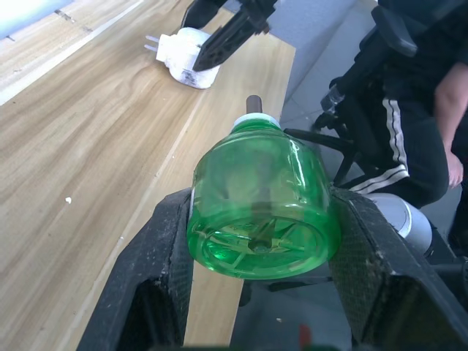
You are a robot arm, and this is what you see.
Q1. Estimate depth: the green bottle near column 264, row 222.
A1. 7.3 centimeters from the camera.

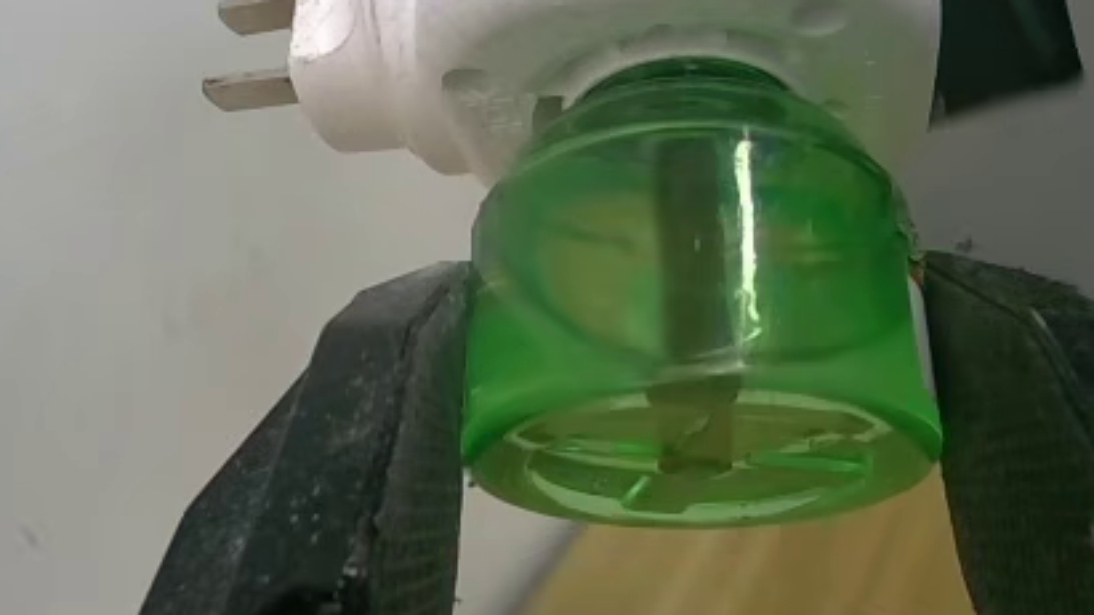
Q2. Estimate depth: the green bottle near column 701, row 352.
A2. 8.0 centimeters from the camera.

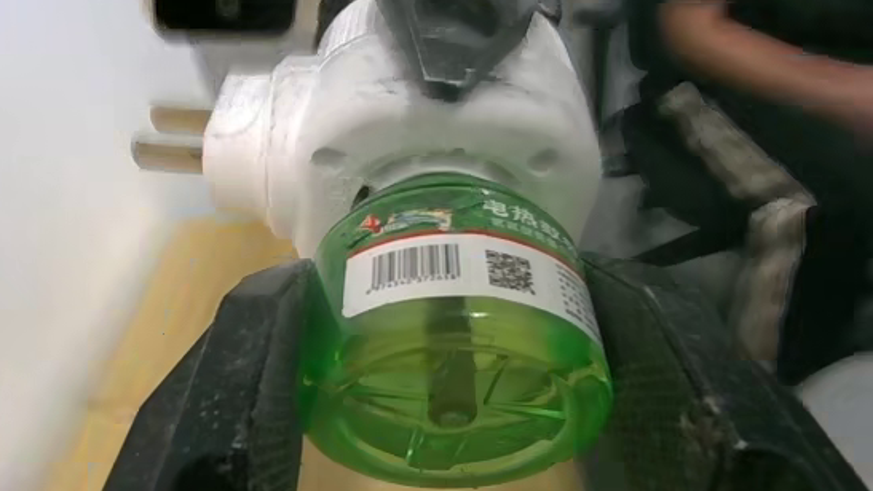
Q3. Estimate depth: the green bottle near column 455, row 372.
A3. 7.8 centimeters from the camera.

